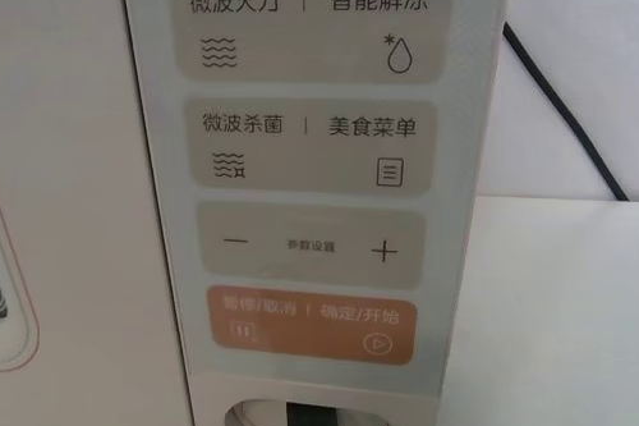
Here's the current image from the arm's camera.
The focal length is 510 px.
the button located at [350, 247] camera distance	13 cm
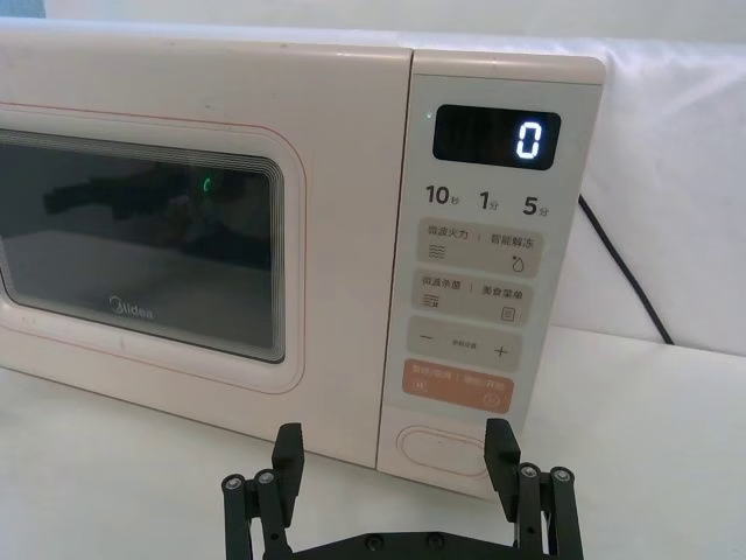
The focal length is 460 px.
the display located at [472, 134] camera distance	20 cm
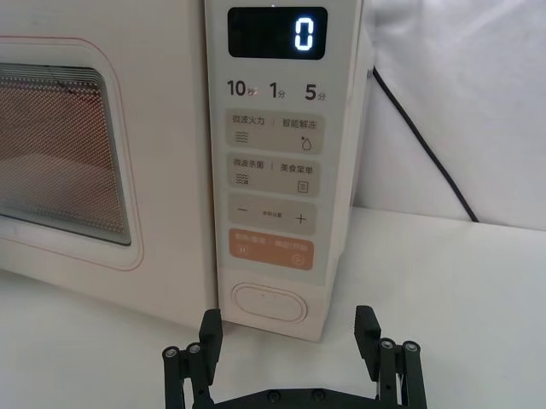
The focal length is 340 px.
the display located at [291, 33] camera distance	17 cm
